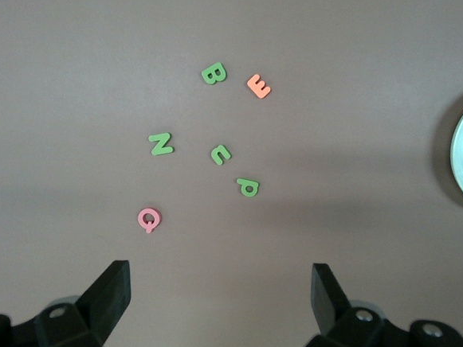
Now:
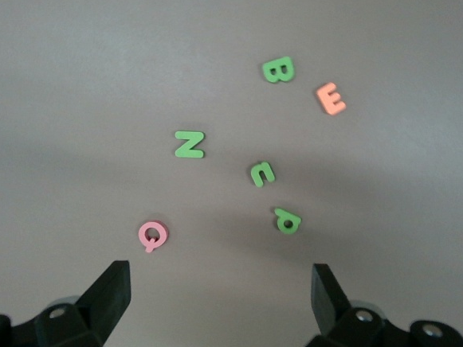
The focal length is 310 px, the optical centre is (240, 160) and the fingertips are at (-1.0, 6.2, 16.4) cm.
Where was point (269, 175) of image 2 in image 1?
[225, 154]
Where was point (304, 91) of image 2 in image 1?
[237, 85]
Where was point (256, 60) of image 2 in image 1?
[196, 70]
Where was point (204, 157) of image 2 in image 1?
[174, 151]
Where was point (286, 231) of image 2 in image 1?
[249, 194]
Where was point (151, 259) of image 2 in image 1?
[151, 238]
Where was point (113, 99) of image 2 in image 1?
[98, 123]
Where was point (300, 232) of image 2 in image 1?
[260, 193]
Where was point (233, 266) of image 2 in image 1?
[215, 231]
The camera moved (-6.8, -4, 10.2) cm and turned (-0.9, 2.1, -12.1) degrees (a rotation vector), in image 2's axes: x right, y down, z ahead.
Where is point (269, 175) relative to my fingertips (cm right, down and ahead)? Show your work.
In image 1: (225, 154)
Lens distortion: small
With the camera's turn undone = (225, 154) rotated by (0.9, -2.1, 12.1) degrees = (216, 145)
Disparity in x = 216 - 269 = -53 px
Pixels from centre = 216 - 240 = -24 px
Depth = (focal length * move right - pixels from centre * move ahead) / disparity = (310 * (-6.8) - (-24) * 10.2) / (-53) = (-2108 - (-244.8)) / (-53) = -1863.2 / (-53) = 35.2 cm
Right of the camera = (x - centre x) * depth / focal length = (269 - 240) * 35.2 / 310 = 3.3 cm
Down from the camera = (y - centre y) * depth / focal length = (175 - 160) * 35.2 / 310 = 1.7 cm
Offset = (right, down, depth) - fingertips = (3.3, 1.7, 35.2) - (-1.0, 6.2, 16.4) = (4.3, -4.5, 18.8) cm
Is that point where the fingertips would close? no
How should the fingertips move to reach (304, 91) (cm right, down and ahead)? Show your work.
In image 1: (237, 85)
Lens distortion: small
With the camera's turn undone = (237, 85) rotated by (0.9, -2.1, 12.1) degrees = (242, 80)
Disparity in x = 242 - 304 = -62 px
Pixels from centre = 242 - 240 = 2 px
Depth = (focal length * move right - pixels from centre * move ahead) / disparity = (310 * (-6.8) - 2 * 10.2) / (-62) = (-2108 - 20.4) / (-62) = -2128.4 / (-62) = 34.3 cm
Right of the camera = (x - centre x) * depth / focal length = (304 - 240) * 34.3 / 310 = 7.1 cm
Down from the camera = (y - centre y) * depth / focal length = (91 - 160) * 34.3 / 310 = -7.6 cm
Offset = (right, down, depth) - fingertips = (7.1, -7.6, 34.3) - (-1.0, 6.2, 16.4) = (8.1, -13.8, 17.9) cm
Is that point where the fingertips would close? no
